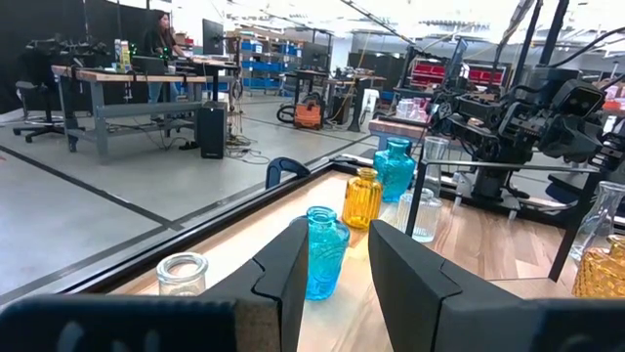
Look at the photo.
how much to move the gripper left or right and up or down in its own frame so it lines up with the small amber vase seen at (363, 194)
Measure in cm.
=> Go 6.9 centimeters to the right and 14.5 centimeters down.
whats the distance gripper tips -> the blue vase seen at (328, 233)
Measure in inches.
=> 9.2 inches in a straight line.
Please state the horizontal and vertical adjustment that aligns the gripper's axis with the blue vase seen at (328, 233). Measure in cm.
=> The alignment correction needed for the blue vase seen at (328, 233) in the gripper's own frame is 0.4 centimeters to the right and 11.5 centimeters down.
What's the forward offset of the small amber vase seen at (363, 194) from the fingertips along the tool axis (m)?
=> 0.382 meters along the approach axis.
